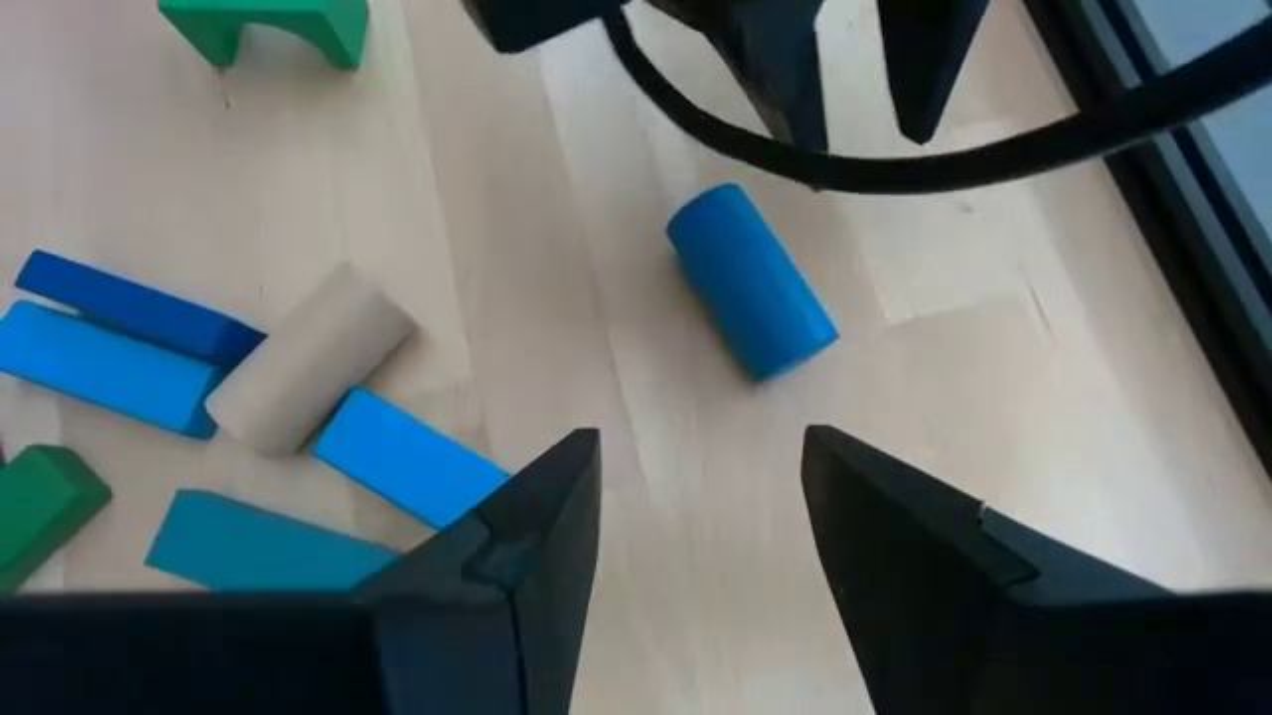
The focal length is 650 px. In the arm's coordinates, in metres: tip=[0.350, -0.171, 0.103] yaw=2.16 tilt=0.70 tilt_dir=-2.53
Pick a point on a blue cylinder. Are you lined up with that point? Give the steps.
Blue cylinder: pixel (750, 283)
Going straight down, the gripper lands at: (670, 524)
Error right in the image ≈ 0.024 m
Error up in the image ≈ 0.073 m
Image right, in the arm's axes = (cos(yaw), sin(yaw)) = (cos(2.16), sin(2.16)) = (-0.556, 0.831)
Image up, in the arm's axes = (-sin(yaw), cos(yaw)) = (-0.831, -0.556)
Move = error right × image right + error up × image up = 0.024 × (-0.556, 0.831) + 0.073 × (-0.831, -0.556) = (-0.074, -0.021) m
Target = tip + move = (0.350, -0.171) + (-0.074, -0.021) = (0.276, -0.192) m
Distance to move = √((-0.074)² + (-0.021)²) = 0.077 m
Lined up (within 0.02 m)? 0.077 ≥ 0.02, so no
